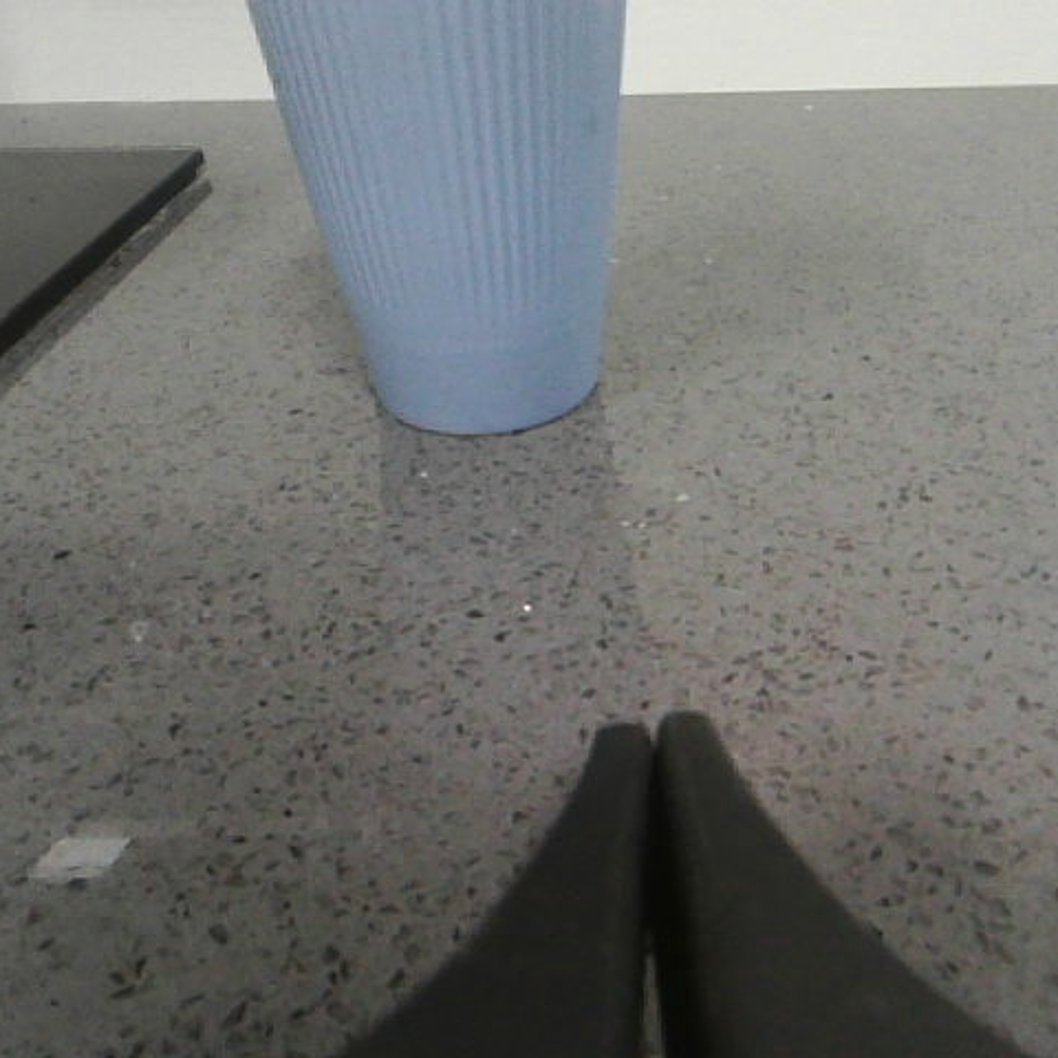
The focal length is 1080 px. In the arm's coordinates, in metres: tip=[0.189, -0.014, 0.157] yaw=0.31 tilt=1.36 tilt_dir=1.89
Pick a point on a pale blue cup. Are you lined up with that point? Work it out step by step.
Pale blue cup: at (463, 199)
Spot straight below the gripper: (675, 1016)
Offset right in the picture ≈ -0.035 m
Offset up in the picture ≈ 0.128 m
Picture right, in the arm's axes = (cos(yaw), sin(yaw)) = (cos(0.31), sin(0.31)) = (0.952, 0.305)
Picture up, in the arm's axes = (-sin(yaw), cos(yaw)) = (-0.305, 0.952)
Move = offset right × picture right + offset up × picture up = -0.035 × (0.952, 0.305) + 0.128 × (-0.305, 0.952) = (-0.072, 0.111) m
Target = tip + move = (0.189, -0.014) + (-0.072, 0.111) = (0.117, 0.097) m
Length of the move = √((-0.072)² + 0.111²) = 0.132 m
Lined up (within 0.02 m)? 0.132 ≥ 0.02, so no
